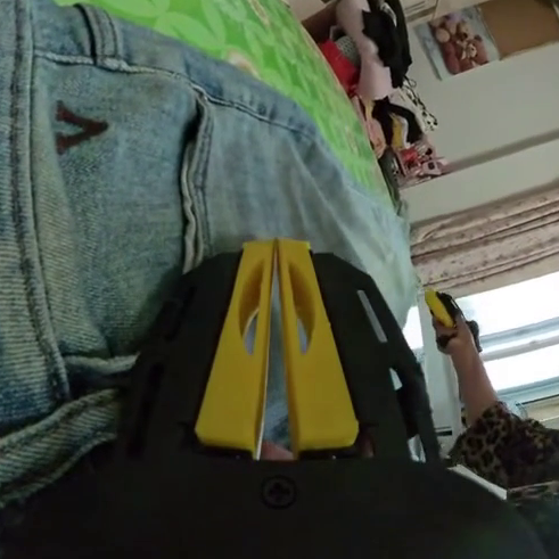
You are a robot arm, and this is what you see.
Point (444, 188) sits 2.04 m from the camera.
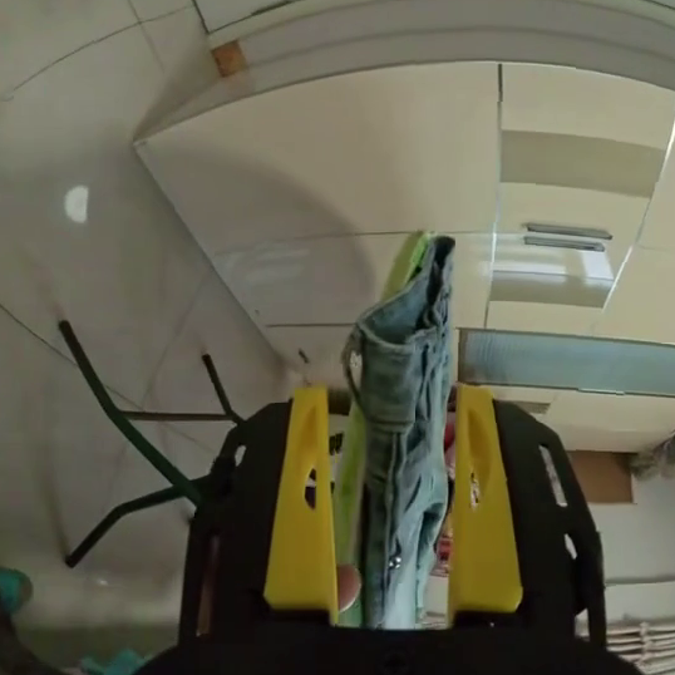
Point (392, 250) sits 1.07 m from the camera.
